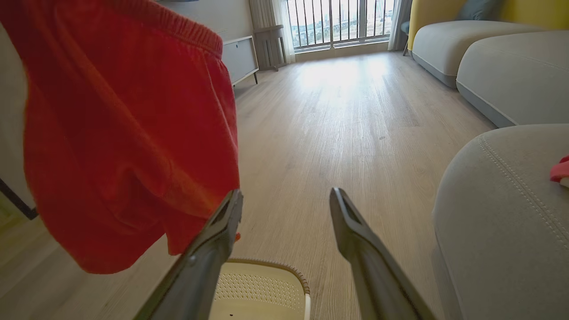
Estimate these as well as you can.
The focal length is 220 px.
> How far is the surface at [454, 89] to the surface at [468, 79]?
Around 13.5 inches
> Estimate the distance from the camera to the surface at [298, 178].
Around 37.7 inches
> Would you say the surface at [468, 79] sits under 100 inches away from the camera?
Yes
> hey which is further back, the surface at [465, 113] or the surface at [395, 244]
The surface at [465, 113]
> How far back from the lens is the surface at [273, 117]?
Around 64.9 inches
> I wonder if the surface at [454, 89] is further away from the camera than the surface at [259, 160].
Yes
